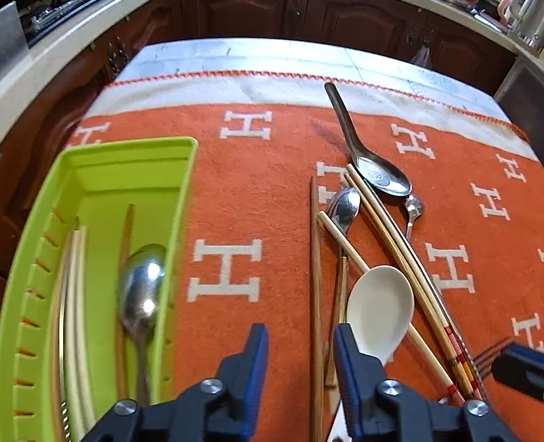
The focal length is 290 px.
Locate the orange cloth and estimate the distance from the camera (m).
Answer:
[250,167], 0.235 m

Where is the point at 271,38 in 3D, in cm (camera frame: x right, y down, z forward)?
(-1.4, -55.7, 74.9)

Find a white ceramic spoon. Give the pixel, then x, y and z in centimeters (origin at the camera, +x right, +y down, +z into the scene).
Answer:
(379, 308), at (6.6, 5.3, 16.2)

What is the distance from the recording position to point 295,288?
18.2 centimetres

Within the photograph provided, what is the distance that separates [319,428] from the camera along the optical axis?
0.431ft

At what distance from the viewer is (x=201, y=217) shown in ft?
0.68

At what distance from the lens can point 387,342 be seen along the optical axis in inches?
5.95

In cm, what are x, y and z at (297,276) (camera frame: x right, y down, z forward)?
(1.6, 3.6, 18.6)

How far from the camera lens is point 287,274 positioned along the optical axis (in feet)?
0.61

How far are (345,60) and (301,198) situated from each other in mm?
297

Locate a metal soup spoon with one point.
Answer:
(379, 173)

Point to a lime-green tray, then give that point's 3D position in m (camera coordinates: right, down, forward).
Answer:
(134, 146), at (-0.098, -0.056, 0.185)

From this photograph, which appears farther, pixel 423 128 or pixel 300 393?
pixel 423 128

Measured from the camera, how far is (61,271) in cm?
16.8

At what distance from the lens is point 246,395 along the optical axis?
0.236ft

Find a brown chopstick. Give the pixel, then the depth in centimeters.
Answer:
(126, 242), 18.8 centimeters

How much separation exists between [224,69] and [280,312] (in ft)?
1.02

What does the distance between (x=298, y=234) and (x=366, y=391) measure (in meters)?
0.14

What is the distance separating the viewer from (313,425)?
133 millimetres

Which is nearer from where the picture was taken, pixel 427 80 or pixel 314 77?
pixel 314 77

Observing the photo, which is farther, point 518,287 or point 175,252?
point 518,287

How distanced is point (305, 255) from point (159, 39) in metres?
0.69
